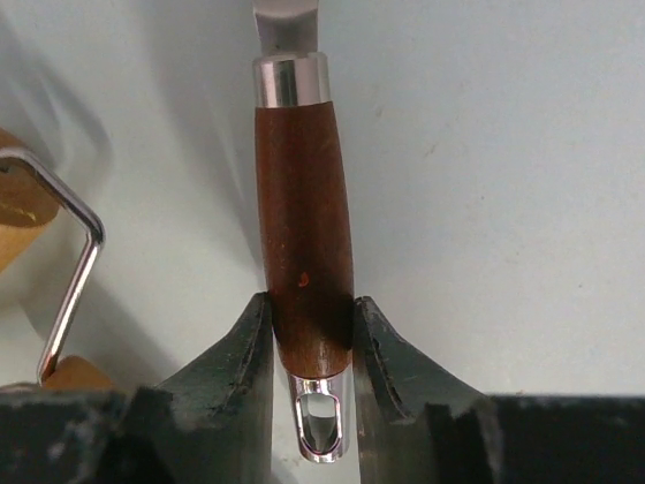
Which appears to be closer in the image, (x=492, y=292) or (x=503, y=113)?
(x=503, y=113)

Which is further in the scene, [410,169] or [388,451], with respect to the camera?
[410,169]

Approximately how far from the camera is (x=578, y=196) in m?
0.15

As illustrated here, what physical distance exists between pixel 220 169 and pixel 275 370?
0.235 feet

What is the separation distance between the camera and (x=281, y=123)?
12.2cm

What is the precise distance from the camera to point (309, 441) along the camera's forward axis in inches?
5.97

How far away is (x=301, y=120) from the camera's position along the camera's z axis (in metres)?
0.12

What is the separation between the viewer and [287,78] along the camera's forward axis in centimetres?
11.9

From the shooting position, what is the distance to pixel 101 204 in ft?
0.50

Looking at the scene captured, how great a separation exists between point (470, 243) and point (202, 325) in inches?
3.60

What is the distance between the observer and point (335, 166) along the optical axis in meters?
0.13

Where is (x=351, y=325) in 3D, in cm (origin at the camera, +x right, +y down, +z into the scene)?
(0.8, 2.4, 14.2)

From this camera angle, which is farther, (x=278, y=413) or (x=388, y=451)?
(x=278, y=413)

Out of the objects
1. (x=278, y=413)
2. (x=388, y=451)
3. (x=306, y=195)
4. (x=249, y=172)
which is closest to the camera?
(x=388, y=451)

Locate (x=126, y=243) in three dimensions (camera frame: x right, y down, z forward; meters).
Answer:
(-0.062, 0.001, 0.156)

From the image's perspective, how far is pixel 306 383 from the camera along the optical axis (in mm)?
142

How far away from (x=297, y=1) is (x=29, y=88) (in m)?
0.08

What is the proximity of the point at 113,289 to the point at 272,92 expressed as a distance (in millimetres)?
88

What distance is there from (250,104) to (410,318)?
0.08 metres

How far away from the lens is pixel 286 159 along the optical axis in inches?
4.87

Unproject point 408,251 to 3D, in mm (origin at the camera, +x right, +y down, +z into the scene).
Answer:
(27, 3, 155)

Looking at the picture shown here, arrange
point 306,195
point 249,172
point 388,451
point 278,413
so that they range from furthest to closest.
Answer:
point 278,413, point 249,172, point 306,195, point 388,451

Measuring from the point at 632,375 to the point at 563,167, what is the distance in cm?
8.0
